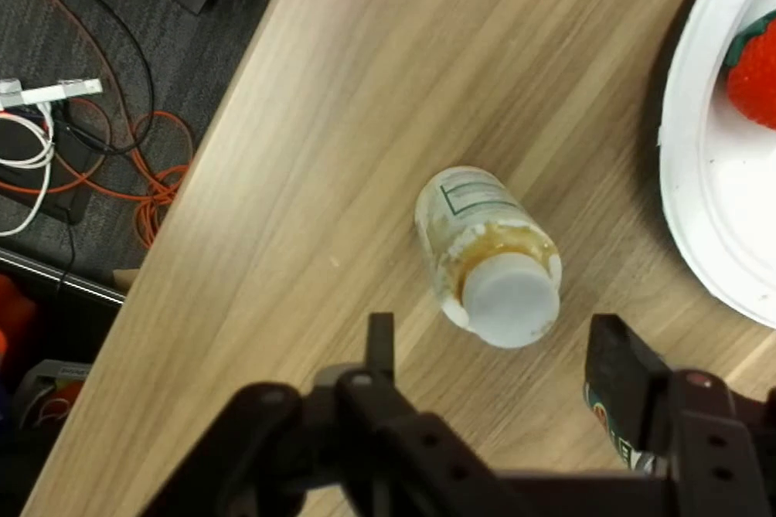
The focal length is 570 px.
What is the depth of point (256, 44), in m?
0.22
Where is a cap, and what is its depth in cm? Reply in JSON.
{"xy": [513, 302], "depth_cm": 16.3}
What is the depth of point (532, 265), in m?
0.17
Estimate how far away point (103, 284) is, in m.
1.42
